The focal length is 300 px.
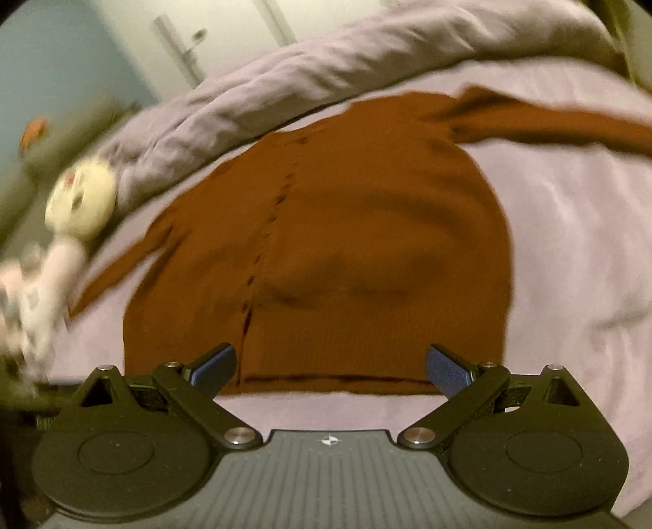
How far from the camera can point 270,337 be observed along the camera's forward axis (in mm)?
263

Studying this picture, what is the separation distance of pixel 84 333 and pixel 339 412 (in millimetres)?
573

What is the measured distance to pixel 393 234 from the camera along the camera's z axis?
27.3cm

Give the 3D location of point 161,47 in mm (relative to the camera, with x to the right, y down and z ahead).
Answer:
(-1342, -1821, 1618)

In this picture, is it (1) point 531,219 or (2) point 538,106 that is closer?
(1) point 531,219

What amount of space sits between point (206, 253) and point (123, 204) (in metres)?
0.576

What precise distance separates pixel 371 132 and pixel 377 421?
377 mm

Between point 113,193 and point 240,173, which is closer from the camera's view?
point 240,173

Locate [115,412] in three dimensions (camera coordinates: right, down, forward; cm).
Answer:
(-5.2, 3.3, 5.4)

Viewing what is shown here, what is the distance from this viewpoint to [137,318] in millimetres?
367

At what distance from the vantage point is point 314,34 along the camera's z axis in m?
1.635

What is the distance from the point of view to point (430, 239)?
0.254 m

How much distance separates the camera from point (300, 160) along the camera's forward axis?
0.443 metres

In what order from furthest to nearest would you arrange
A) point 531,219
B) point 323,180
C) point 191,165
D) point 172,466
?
1. point 191,165
2. point 323,180
3. point 531,219
4. point 172,466

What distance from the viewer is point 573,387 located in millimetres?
63

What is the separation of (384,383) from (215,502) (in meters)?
0.189

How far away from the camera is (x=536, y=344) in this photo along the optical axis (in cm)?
17.4

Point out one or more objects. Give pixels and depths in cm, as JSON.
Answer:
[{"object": "handle", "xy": [191, 44], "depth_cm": 163.9}]
